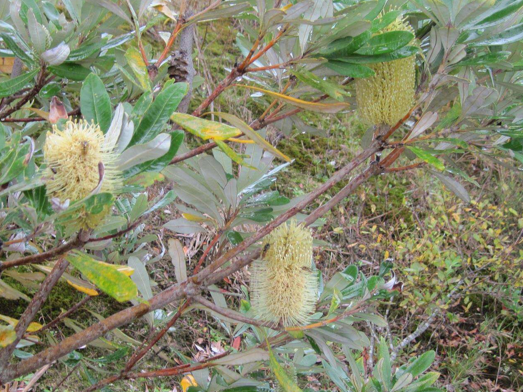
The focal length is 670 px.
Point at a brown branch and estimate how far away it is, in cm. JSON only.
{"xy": [32, 310], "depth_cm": 64.7}
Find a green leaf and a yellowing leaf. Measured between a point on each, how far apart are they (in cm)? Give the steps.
Green leaf: pixel (250, 133), depth: about 63.8 cm
Yellowing leaf: pixel (302, 102), depth: about 68.3 cm
Gap in the image plane: about 6.4 cm
Depth gap = 68.3 - 63.8 = 4.5 cm
Straight-line distance = sqrt(gap in the image plane^2 + depth gap^2) = sqrt(6.4^2 + 4.5^2) = 7.8 cm
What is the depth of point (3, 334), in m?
0.535
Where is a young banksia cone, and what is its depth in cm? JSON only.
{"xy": [387, 87], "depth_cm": 70.9}
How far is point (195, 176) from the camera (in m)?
0.761
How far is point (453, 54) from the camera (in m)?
0.691
